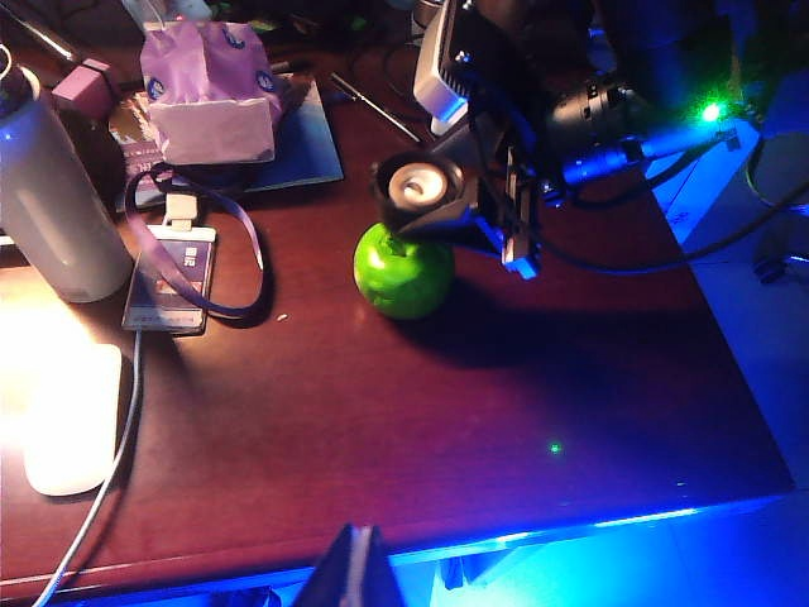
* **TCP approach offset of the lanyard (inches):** 14
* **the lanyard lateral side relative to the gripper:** left
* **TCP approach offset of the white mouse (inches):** 10
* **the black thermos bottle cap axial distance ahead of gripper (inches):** 13
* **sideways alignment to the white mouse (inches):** left 9
